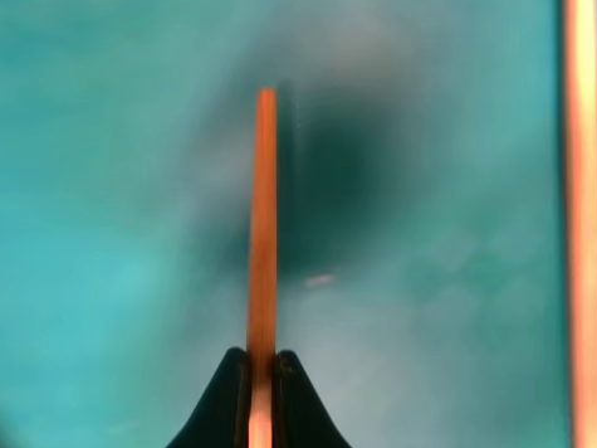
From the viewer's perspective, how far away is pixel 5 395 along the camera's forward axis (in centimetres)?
13.3

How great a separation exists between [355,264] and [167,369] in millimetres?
69

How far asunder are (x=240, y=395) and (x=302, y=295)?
53 mm

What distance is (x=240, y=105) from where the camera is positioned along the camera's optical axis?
0.109 m

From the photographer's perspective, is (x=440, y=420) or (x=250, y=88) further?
(x=440, y=420)

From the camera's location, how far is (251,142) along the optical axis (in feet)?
0.363

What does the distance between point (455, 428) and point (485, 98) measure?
98 mm

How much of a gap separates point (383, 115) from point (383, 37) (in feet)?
0.062

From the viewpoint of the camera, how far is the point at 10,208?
4.62 inches

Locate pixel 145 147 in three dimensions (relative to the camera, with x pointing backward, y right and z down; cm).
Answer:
(-11.2, -4.3, -2.2)

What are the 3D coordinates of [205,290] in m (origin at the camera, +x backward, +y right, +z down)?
(-0.122, -0.028, 0.020)

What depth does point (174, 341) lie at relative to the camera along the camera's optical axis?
0.126 m

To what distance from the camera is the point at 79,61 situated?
106 mm

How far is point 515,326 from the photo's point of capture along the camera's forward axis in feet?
0.399

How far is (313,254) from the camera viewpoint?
0.118 metres

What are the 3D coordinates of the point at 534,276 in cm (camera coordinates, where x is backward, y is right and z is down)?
(-11.8, 6.5, 1.4)

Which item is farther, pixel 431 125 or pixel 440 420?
pixel 440 420

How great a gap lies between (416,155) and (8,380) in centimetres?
15.1

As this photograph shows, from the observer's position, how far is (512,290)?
0.119 metres

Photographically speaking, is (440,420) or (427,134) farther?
(440,420)

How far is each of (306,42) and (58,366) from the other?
0.128 meters
